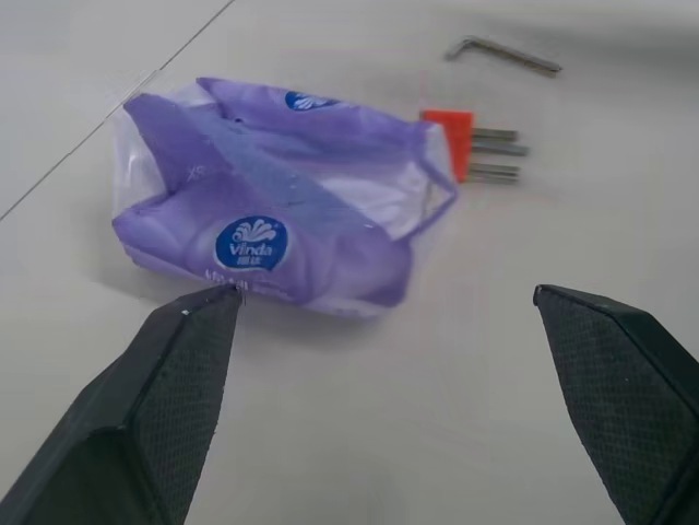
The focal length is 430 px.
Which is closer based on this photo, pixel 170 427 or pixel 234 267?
pixel 170 427

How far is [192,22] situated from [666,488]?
36.5 centimetres

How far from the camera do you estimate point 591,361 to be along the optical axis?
3.16 inches

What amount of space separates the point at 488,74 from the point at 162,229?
0.220m

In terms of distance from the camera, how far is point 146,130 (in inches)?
7.13

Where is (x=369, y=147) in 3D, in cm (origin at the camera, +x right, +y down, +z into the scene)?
(0.8, -5.2, 18.8)

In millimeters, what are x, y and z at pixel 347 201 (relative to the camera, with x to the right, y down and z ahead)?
(-1, -26, 173)

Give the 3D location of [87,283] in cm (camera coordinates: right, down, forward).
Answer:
(-11.7, 0.8, 19.1)

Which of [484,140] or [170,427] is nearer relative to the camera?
[170,427]

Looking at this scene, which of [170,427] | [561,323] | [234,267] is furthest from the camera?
[234,267]

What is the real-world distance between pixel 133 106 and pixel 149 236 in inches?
2.18

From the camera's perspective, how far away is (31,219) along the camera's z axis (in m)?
0.211

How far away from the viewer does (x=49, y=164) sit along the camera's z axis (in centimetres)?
23.3

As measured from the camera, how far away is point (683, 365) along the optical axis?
64 millimetres

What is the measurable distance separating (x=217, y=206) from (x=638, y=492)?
6.08 inches

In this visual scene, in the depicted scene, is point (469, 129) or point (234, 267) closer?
point (234, 267)

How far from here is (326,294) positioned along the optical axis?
6.22 inches

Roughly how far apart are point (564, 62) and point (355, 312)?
0.778 feet

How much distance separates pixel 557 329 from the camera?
0.308 feet

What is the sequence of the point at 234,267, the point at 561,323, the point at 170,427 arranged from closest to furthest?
1. the point at 170,427
2. the point at 561,323
3. the point at 234,267

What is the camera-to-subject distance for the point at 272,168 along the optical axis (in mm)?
172

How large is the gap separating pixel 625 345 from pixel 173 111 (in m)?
0.176

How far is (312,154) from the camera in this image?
0.188 m
